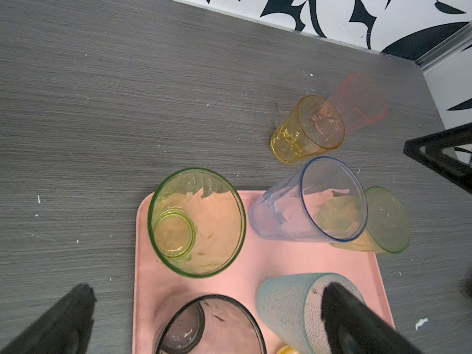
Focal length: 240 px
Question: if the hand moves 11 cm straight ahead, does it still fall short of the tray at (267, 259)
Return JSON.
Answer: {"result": true}

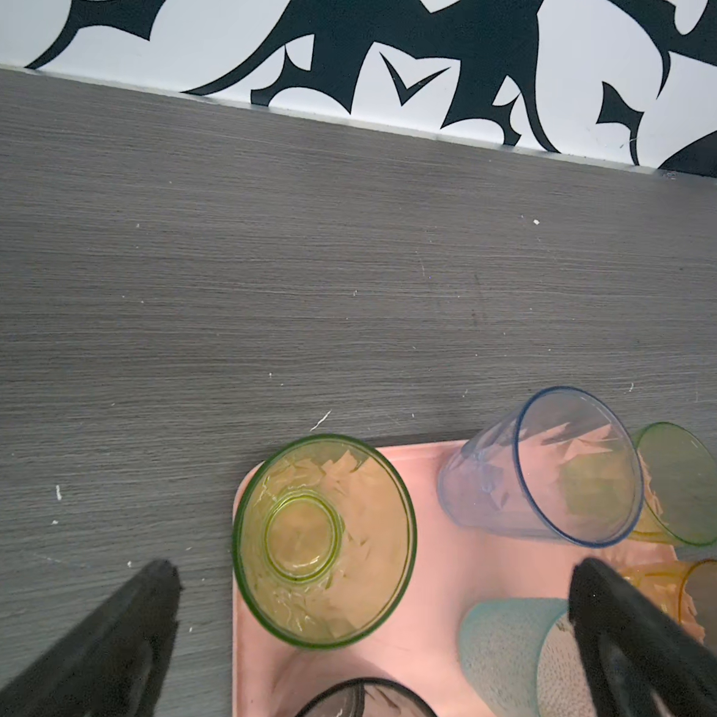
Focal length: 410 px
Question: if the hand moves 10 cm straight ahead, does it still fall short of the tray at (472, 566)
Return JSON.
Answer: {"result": true}

